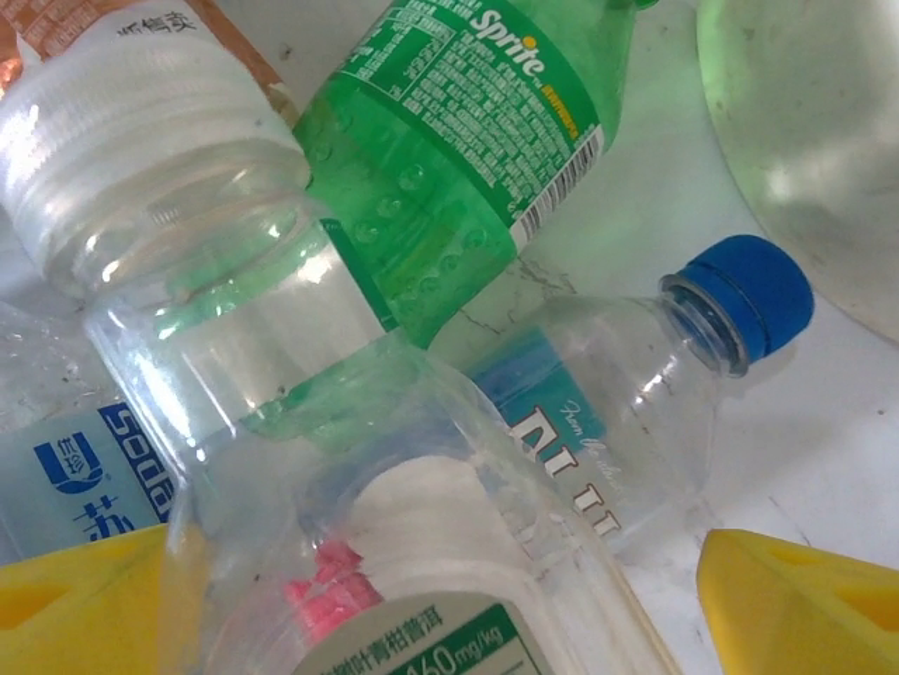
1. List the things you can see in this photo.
There are several clear plastic bottles, a green Sprite bottle, a bottle with a blue cap, a label reading "soda", something pink, and two yellow gripper fingers on a pale surface.
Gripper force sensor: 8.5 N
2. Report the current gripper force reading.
8.5 N
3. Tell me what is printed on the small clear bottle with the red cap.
The small clear bottle's cap is blue, not red, and its partly hidden label has large white letters with dark outlines.
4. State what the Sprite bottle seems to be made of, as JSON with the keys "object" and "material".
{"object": "Sprite bottle", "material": "plastic"}
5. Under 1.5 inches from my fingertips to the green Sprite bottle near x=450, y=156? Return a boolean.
false
